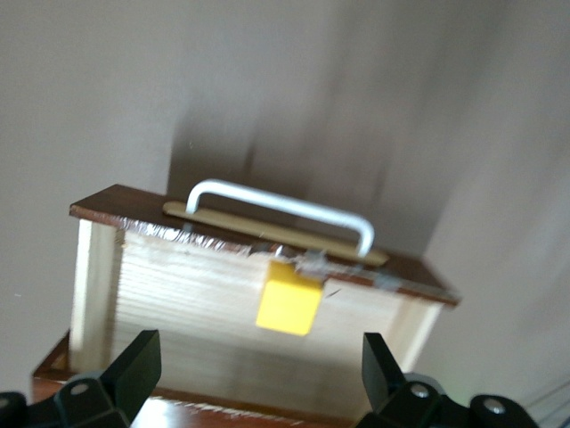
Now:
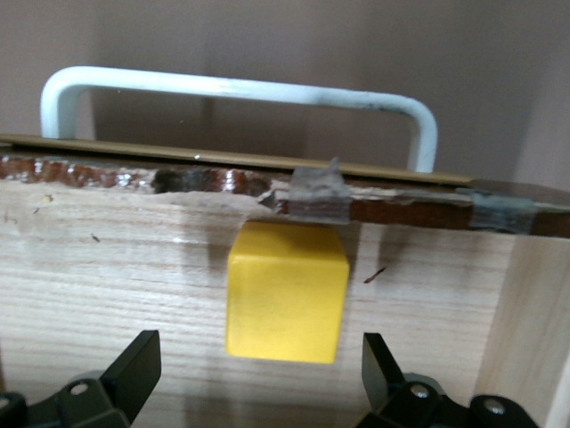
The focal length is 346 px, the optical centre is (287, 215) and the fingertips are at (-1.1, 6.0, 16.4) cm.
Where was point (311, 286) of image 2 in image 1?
[302, 300]
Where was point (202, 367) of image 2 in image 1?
[232, 328]
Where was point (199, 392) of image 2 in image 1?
[228, 341]
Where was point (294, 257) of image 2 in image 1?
[296, 286]
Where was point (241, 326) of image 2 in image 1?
[266, 313]
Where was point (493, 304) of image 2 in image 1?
[391, 317]
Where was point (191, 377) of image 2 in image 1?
[224, 332]
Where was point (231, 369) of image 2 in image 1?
[248, 331]
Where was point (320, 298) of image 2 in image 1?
[305, 306]
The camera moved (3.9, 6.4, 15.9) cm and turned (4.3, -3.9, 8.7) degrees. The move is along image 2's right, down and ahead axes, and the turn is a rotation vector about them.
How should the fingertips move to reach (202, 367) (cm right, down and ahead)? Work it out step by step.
In image 1: (232, 328)
Lens distortion: small
With the camera's turn undone = (232, 328) rotated by (-4.3, 3.9, -8.7) degrees = (275, 362)
Shift in x = 275 - 202 = 73 px
Pixels from centre = 275 - 287 = -12 px
Depth = (focal length × move right - pixels from centre × move ahead) / shift = (346 × 3.9 - (-12) × 15.9) / 73 = (1349.4 - (-190.8)) / 73 = 1540.2 / 73 = 21.1 cm
Right of the camera = (x - centre x) × depth / focal length = (202 - 287) × 21.1 / 346 = -5.2 cm
Down from the camera = (y - centre y) × depth / focal length = (367 - 215) × 21.1 / 346 = 9.3 cm
From the fingertips = (right, down, depth) - fingertips = (-5.2, 9.3, 21.1) - (-1.1, 6.0, 16.4) = (-4.1, 3.3, 4.7) cm
Is that point where the fingertips would close? no
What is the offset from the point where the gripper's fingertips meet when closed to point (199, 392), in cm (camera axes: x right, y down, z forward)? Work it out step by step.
In image 1: (228, 341)
Lens distortion: small
With the camera's turn undone = (228, 341) rotated by (-4.3, 3.9, -8.7) degrees = (273, 376)
Shift in x = 273 - 199 = 74 px
Pixels from centre = 273 - 287 = -14 px
Depth = (focal length × move right - pixels from centre × move ahead) / shift = (346 × 3.9 - (-14) × 15.9) / 74 = (1349.4 - (-222.6)) / 74 = 1572 / 74 = 21.2 cm
Right of the camera ≈ -5.4 cm
Down from the camera ≈ 11.0 cm
From the fingertips = (right, down, depth) - fingertips = (-5.4, 11.0, 21.2) - (-1.1, 6.0, 16.4) = (-4.3, 5.0, 4.8) cm
Is that point where the fingertips would close? no
